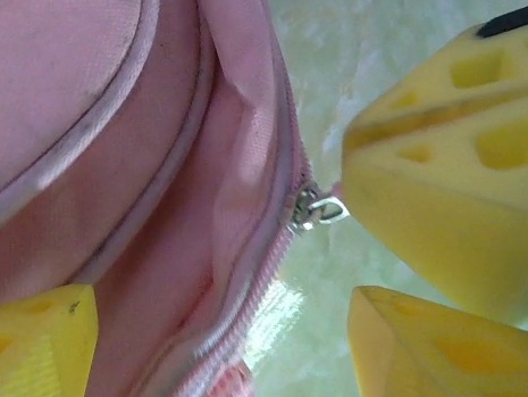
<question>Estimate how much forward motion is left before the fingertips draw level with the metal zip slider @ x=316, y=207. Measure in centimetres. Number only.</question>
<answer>1.9</answer>
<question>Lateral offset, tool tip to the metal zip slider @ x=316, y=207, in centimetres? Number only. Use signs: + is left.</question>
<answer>-2.3</answer>
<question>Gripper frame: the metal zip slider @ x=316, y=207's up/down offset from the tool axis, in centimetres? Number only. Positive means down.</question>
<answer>-0.4</answer>
